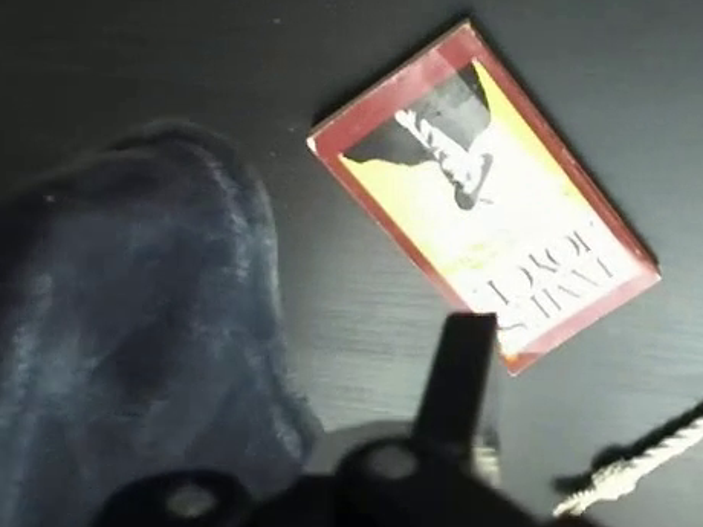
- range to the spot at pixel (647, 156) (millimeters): 617
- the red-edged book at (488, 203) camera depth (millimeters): 634
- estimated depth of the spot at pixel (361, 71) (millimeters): 618
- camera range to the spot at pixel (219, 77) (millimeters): 632
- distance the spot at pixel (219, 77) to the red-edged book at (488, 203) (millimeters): 161
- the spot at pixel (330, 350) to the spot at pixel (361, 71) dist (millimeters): 184
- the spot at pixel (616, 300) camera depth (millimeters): 654
